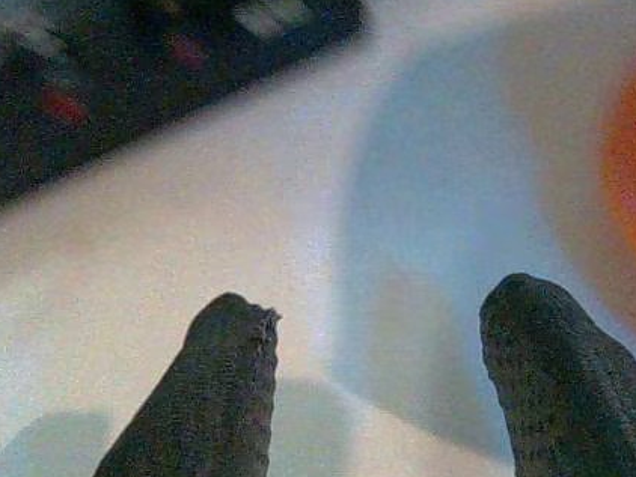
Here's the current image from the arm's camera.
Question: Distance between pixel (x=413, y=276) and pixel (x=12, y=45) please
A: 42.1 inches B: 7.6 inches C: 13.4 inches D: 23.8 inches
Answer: B

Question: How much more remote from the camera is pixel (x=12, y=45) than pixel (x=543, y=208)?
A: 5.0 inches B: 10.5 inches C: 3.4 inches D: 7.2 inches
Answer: C

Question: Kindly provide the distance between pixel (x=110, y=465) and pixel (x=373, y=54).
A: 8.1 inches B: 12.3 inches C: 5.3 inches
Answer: A

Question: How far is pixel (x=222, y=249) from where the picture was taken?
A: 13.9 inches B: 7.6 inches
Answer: B

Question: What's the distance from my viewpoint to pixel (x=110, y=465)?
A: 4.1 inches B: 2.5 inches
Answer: B

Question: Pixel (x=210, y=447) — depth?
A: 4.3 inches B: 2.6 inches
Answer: B

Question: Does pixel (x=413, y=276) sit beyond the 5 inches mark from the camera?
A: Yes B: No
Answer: A

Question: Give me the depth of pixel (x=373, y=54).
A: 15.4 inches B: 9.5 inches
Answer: B

